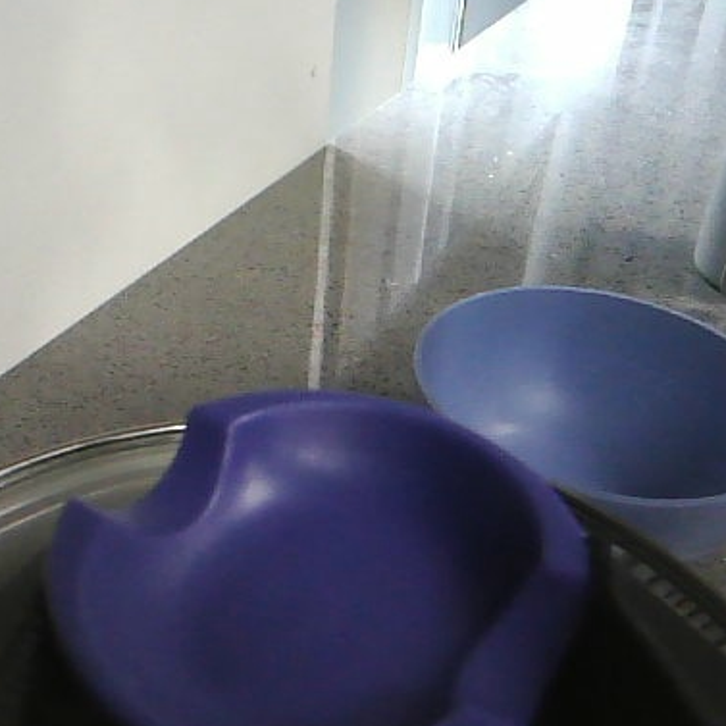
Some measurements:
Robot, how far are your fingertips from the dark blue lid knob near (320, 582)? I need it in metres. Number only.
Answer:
0.011
